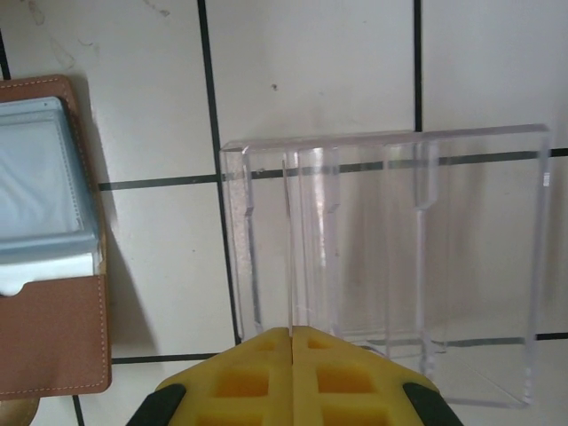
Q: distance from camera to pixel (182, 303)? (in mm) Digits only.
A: 192
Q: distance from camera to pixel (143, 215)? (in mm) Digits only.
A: 183
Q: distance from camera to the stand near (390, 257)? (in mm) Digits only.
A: 183
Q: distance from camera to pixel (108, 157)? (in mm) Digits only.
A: 178
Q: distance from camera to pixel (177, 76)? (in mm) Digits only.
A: 169
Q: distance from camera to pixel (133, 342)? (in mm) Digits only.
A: 198
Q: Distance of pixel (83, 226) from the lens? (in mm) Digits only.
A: 172
